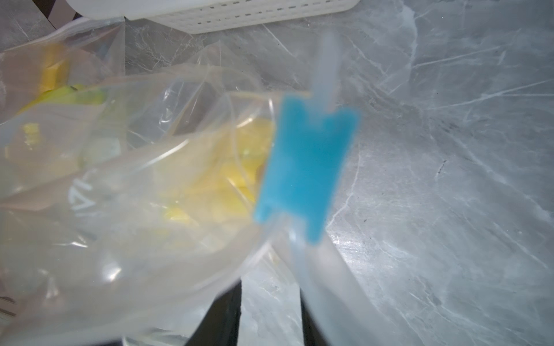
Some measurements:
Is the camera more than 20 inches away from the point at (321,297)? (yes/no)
No.
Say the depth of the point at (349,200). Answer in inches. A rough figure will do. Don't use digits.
Eight inches.
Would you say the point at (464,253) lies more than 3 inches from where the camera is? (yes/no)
Yes.
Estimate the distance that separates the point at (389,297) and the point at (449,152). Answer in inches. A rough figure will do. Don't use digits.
Six inches.
